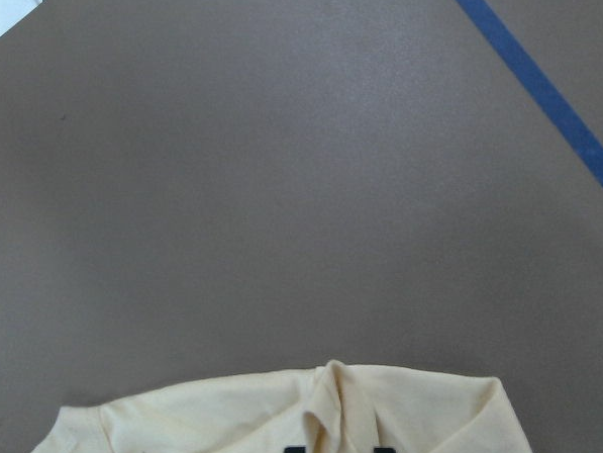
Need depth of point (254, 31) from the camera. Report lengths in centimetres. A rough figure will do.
About 25 centimeters
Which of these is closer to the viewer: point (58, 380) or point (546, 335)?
Point (546, 335)
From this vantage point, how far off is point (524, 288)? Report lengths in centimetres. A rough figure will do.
About 20 centimeters
